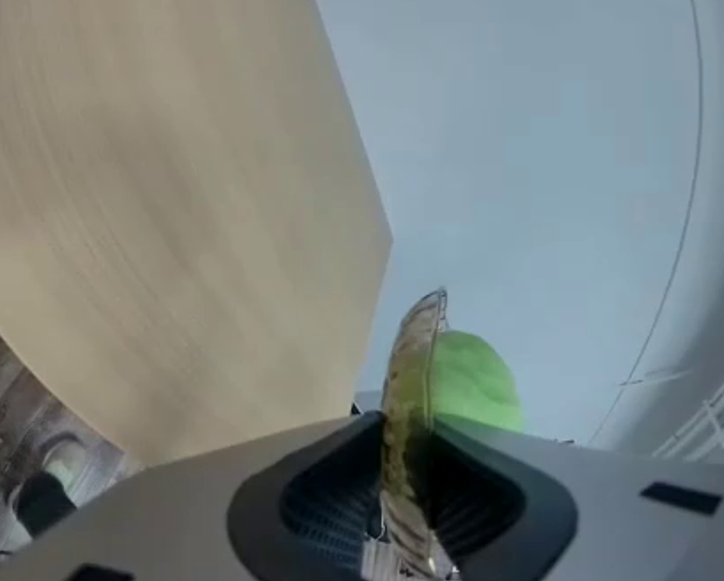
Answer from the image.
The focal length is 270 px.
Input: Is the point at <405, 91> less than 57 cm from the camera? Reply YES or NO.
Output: NO
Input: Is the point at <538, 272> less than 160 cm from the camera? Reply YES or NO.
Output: YES
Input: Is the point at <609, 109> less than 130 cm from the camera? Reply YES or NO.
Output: YES
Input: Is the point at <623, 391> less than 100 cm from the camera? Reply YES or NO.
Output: NO
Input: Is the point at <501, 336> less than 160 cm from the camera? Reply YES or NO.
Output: YES
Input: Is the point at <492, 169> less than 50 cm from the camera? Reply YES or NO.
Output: NO
